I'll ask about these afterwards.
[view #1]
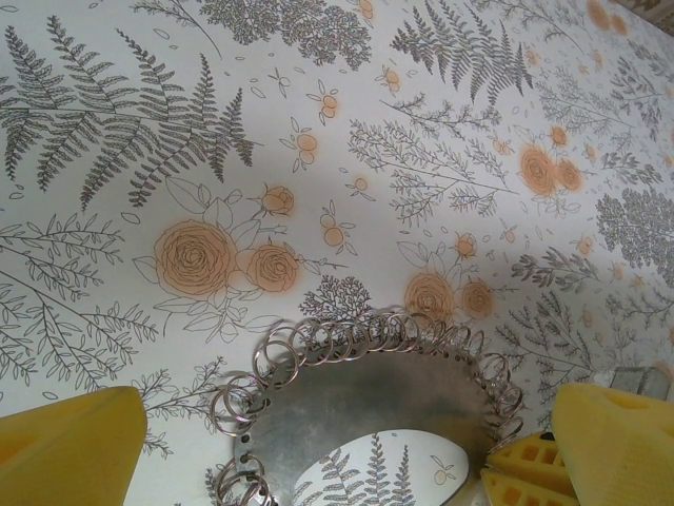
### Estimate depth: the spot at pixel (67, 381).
17.4 cm.

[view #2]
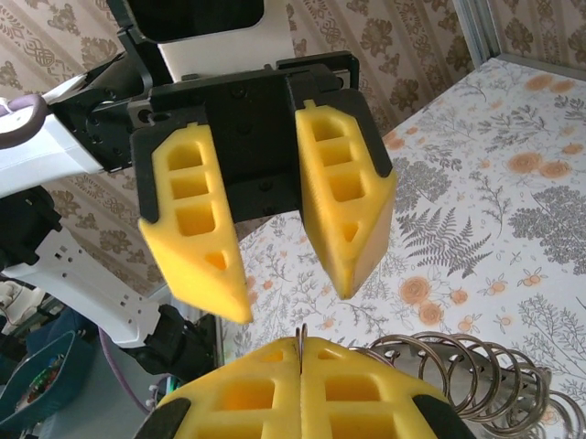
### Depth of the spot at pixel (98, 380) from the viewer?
77.1 cm.

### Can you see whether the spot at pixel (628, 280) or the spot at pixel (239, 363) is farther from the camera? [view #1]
The spot at pixel (628, 280).

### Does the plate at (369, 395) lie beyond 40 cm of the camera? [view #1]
No.

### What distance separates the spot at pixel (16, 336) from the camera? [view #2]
123.9 cm.

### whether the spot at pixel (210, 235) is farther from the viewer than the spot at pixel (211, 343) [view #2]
No.

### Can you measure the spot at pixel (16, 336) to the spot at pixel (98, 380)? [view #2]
72.3 cm.

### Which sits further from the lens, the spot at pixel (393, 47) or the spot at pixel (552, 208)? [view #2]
The spot at pixel (393, 47).

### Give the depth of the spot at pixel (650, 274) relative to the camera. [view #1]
39.2 cm.

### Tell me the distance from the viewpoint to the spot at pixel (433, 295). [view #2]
44.8 cm.

